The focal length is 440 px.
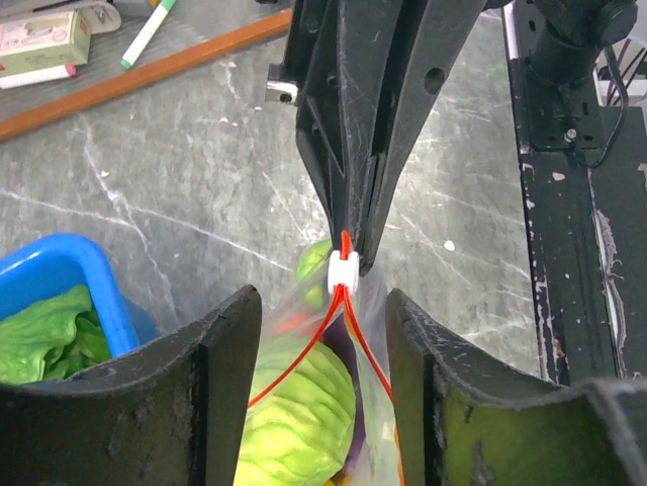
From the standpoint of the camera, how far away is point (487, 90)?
46.5cm

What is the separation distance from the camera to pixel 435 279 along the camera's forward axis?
40.6cm

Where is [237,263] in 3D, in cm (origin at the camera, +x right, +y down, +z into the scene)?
(-8.6, 2.1, 44.0)

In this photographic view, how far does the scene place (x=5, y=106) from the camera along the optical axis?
53.7 cm

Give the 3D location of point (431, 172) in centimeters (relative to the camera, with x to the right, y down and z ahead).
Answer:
(11.0, -7.2, 44.3)

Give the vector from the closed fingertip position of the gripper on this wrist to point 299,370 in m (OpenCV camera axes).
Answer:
(-0.012, 0.049, 0.083)

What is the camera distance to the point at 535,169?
1.397ft

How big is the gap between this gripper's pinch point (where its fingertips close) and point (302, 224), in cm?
29.8

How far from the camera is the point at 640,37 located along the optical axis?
455mm

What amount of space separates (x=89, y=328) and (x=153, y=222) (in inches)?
6.76

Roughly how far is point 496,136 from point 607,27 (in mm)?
130

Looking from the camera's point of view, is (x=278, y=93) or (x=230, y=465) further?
(x=278, y=93)

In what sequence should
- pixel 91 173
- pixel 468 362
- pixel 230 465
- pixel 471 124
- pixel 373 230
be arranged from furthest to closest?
pixel 91 173
pixel 471 124
pixel 373 230
pixel 230 465
pixel 468 362

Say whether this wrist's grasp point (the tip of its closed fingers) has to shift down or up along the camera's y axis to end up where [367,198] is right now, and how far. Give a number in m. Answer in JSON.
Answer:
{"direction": "up", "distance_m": 0.035}

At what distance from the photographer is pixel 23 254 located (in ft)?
1.088

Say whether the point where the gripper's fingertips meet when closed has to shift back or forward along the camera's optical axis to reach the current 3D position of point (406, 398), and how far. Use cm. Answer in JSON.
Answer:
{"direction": "back", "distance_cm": 4.8}

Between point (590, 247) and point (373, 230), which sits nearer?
point (373, 230)

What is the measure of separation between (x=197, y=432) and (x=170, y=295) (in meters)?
0.376

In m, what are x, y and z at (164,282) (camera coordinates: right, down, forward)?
(-0.160, 0.040, 0.445)

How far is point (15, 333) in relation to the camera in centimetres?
29.9

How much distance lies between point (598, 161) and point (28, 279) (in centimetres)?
50.0

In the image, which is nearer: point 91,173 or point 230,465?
point 230,465

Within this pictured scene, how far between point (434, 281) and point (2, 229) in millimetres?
472

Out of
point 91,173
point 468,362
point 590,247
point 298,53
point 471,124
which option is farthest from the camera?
point 91,173

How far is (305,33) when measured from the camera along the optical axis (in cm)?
17.8

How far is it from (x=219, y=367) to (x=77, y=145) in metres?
0.515

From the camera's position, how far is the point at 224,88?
0.516 metres
